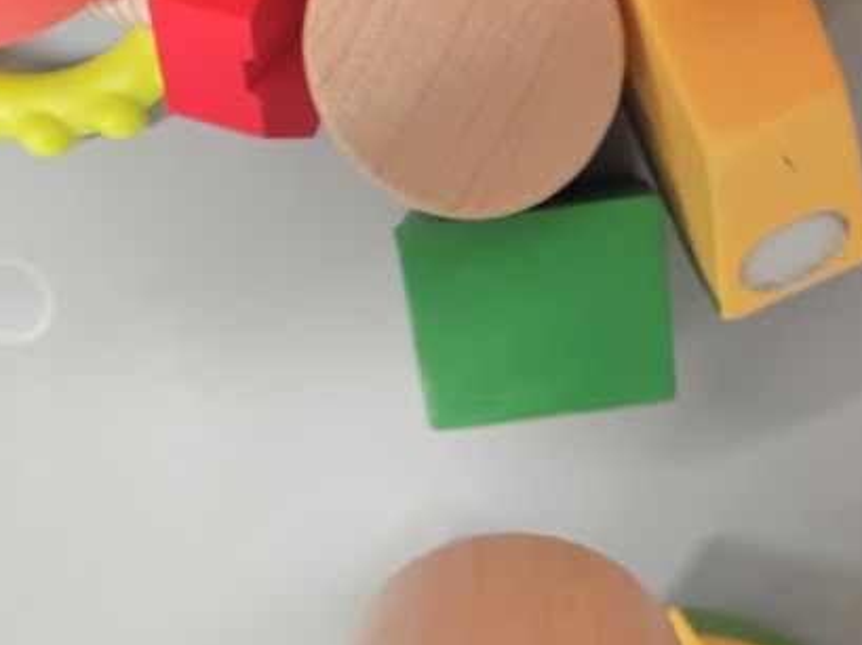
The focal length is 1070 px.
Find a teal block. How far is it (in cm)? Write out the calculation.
Position in the image: (536, 308)
Endpoints: (414, 323), (669, 291)
Size in pixels = sqrt((669 - 414)^2 + (323 - 291)^2) = 257 px
Real size: about 4.0 cm
Depth = focal length * real size / size in pixels = 1070 * 4.0 / 257 = 16.7 cm
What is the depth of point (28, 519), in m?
0.210
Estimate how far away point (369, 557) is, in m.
0.213
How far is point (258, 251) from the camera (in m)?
0.195
